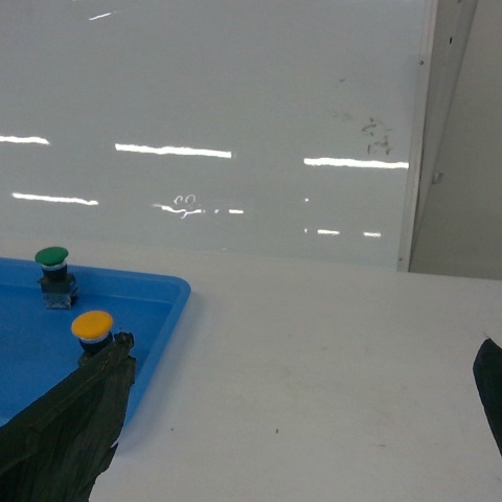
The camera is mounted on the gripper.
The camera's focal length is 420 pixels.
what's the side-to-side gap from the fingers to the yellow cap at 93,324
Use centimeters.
Should be 18.2 centimeters to the left.
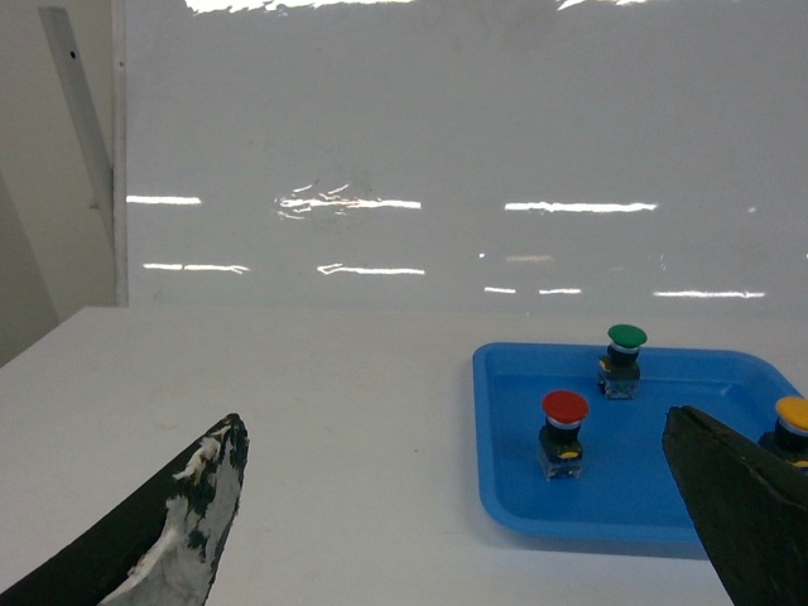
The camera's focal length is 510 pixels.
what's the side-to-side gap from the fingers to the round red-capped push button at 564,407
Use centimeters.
Should be 12.1 centimeters to the right.
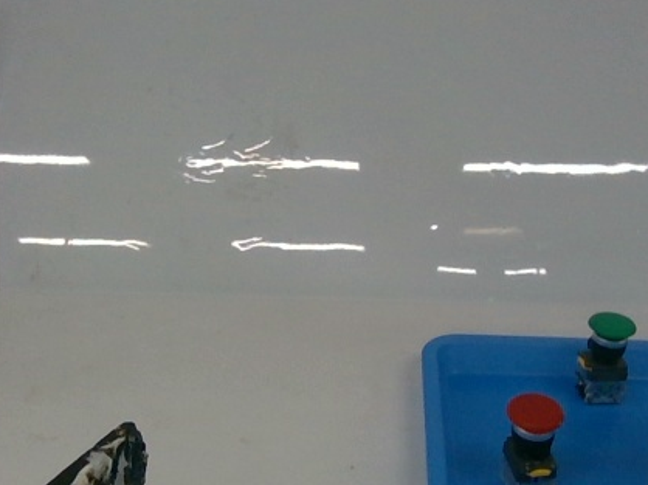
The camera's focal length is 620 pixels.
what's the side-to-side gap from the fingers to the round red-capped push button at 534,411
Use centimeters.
Should be 11.9 centimeters to the right.
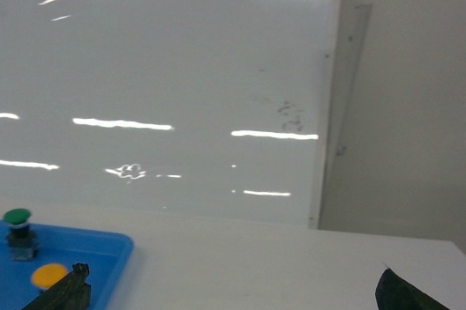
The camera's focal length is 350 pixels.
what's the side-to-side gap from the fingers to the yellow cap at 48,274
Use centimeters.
Should be 19.1 centimeters to the left.
